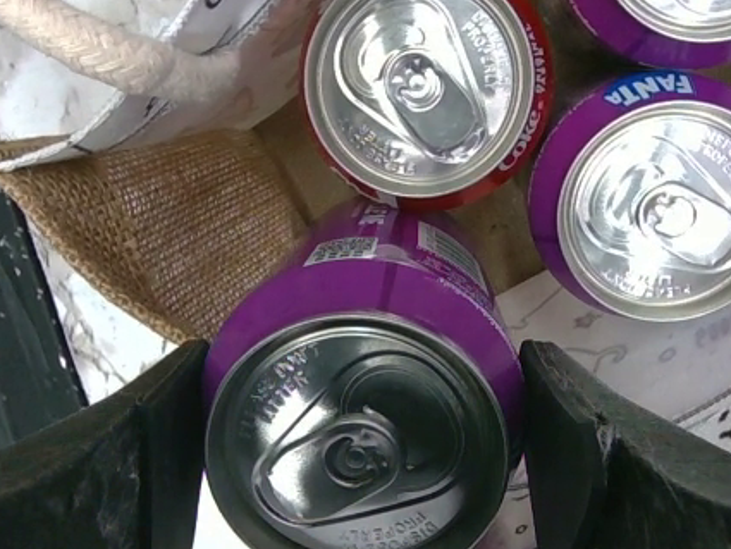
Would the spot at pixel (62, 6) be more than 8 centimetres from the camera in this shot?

Yes.

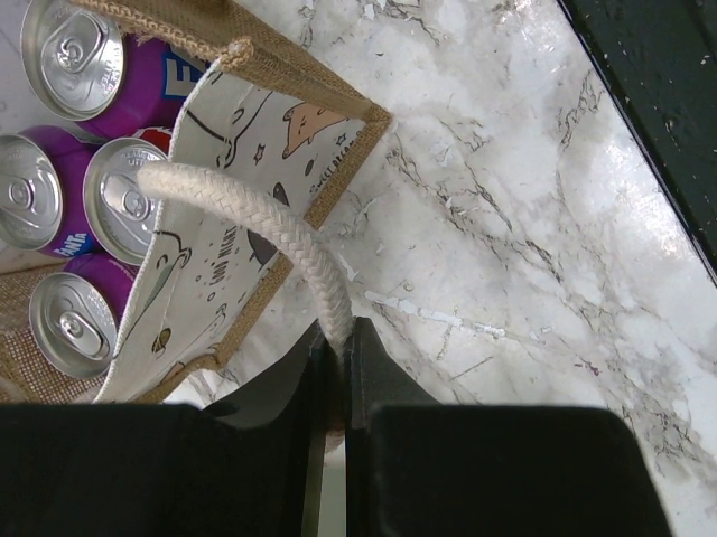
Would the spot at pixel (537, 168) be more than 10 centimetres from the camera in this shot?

Yes.

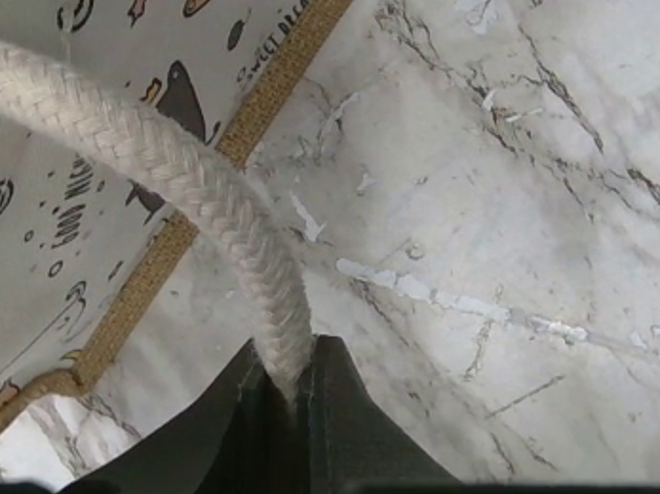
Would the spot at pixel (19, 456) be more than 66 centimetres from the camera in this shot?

No.

